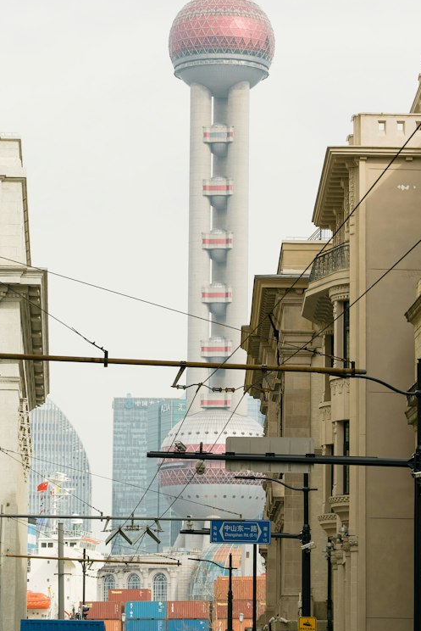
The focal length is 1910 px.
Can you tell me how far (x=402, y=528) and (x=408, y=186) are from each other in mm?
12549

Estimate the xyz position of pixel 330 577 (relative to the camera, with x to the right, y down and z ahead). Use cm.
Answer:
(387, 840, 6167)

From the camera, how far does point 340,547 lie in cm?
7249

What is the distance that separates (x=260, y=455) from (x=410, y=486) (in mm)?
31740

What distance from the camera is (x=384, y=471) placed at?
69.4 meters

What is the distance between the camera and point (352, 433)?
69538 millimetres

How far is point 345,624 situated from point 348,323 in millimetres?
11341

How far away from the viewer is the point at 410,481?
68123mm

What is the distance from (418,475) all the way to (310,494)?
41.0 metres

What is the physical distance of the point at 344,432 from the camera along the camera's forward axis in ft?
234

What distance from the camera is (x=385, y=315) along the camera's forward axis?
6952 cm

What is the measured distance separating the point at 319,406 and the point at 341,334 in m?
6.68

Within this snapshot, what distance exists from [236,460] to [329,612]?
81.4 ft

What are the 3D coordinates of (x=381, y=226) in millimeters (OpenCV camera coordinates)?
(6280, -3279, 69987)

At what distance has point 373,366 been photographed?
69019 mm

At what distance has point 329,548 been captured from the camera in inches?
2671

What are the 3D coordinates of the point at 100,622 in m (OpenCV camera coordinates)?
(-3.21, 8.94, 56.02)

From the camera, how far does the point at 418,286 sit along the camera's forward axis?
66.8 metres
